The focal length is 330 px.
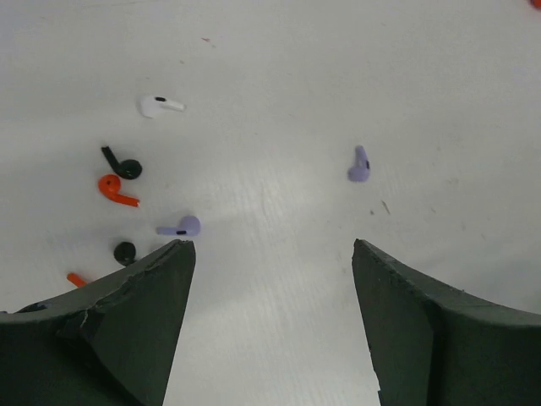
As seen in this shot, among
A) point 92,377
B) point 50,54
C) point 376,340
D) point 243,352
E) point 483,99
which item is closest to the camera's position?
point 92,377

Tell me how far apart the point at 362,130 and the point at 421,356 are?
0.840ft

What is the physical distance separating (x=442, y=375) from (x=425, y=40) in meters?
0.346

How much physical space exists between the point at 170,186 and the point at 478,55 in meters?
0.342

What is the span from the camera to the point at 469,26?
0.341 metres

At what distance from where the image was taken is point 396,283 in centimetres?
9.5

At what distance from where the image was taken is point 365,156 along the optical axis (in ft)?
0.979

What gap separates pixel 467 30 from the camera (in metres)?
0.341

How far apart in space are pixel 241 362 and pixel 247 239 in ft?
0.340

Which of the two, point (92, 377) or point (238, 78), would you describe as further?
point (238, 78)

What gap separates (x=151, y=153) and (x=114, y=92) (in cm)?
5.2

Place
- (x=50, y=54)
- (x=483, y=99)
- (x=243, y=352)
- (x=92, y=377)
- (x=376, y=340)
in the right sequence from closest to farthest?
(x=92, y=377) < (x=376, y=340) < (x=50, y=54) < (x=243, y=352) < (x=483, y=99)

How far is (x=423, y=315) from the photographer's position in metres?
0.078

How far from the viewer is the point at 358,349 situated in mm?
310

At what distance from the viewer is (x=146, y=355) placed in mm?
97

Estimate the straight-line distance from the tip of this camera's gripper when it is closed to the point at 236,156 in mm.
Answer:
140

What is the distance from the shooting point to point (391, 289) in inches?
3.86

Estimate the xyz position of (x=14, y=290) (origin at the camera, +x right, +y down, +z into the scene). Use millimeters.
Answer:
(-179, 59, 229)

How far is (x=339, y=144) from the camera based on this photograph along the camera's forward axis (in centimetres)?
30.0

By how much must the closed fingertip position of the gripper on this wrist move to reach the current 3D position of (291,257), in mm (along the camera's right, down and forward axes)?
(18, 26, 139)

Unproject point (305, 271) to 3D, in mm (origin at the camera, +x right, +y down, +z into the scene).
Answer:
(31, 58, 293)

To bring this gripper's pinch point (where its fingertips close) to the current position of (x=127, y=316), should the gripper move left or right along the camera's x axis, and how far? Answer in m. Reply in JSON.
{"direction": "left", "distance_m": 0.037}

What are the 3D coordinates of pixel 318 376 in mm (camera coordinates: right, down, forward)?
(43, 155, 299)

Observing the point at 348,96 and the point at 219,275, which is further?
the point at 348,96

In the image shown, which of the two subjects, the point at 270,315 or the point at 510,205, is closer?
the point at 270,315

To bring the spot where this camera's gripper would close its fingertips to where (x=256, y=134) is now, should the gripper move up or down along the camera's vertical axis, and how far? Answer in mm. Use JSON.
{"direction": "up", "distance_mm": 78}

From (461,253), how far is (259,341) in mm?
227
